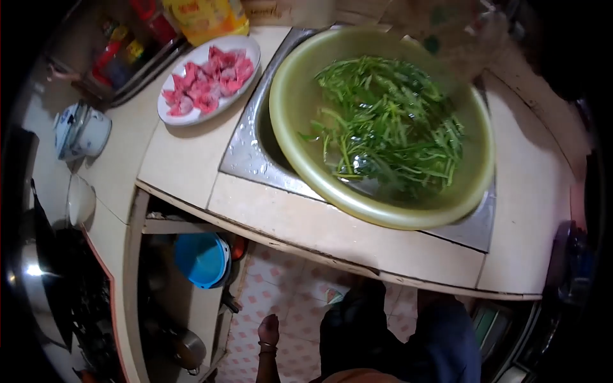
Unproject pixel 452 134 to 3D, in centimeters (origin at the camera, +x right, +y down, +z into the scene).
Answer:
(27.5, -11.5, 25.8)

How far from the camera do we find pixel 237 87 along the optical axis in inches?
9.02

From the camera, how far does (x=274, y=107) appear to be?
9.69 inches

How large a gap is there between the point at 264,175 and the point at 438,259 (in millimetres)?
248

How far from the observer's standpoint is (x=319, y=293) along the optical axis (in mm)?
1018

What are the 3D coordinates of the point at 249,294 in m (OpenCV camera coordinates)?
(-0.301, 0.575, 1.049)

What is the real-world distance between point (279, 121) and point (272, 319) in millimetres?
555

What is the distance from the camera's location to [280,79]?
25.3 centimetres

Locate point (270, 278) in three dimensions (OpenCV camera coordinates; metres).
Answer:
(-0.167, 0.457, 1.051)

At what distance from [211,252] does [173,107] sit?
740 mm

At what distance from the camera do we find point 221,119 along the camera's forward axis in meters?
0.253

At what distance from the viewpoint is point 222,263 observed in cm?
73.7

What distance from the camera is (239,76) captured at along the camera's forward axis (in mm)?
233

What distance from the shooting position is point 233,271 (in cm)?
106.2

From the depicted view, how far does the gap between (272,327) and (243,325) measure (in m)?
0.741

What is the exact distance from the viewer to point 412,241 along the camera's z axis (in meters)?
0.204

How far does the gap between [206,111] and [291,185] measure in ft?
0.549

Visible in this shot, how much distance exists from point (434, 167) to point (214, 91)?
361mm
